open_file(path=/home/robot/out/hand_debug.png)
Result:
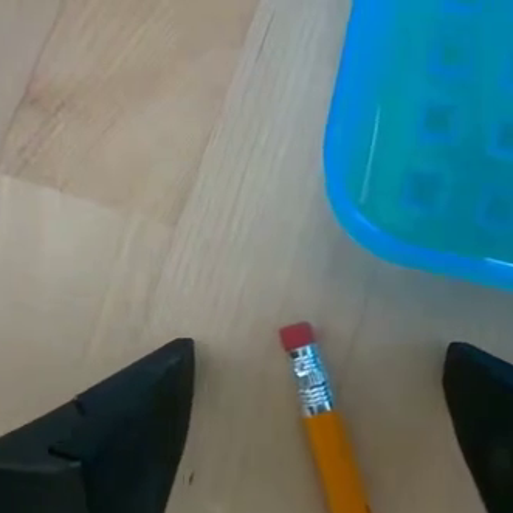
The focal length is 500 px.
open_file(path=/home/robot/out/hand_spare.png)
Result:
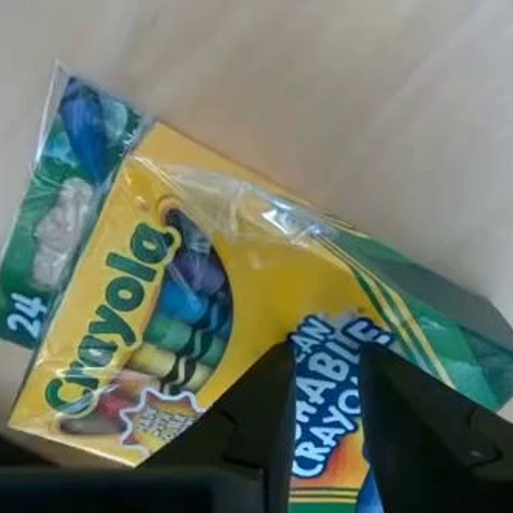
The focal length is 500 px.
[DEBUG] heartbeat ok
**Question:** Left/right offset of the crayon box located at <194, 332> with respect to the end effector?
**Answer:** Left by 3 centimeters.

